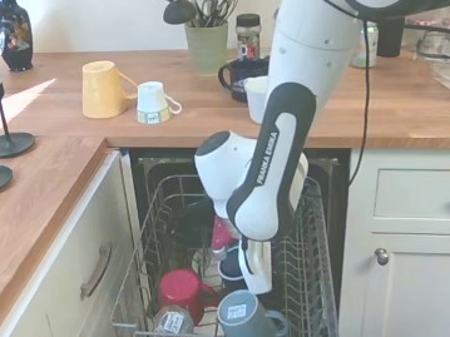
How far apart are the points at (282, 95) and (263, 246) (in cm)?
34.7
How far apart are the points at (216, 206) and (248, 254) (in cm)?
9.5
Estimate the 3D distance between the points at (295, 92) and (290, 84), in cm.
1.2
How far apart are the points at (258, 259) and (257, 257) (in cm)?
0.5
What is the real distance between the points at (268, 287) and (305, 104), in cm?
34.7
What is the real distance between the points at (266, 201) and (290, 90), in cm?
16.4
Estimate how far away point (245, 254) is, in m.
0.810
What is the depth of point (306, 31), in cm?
63.5
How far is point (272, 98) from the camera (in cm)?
67.1
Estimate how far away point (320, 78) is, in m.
0.653
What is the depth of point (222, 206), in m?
0.844
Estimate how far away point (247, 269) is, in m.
0.811
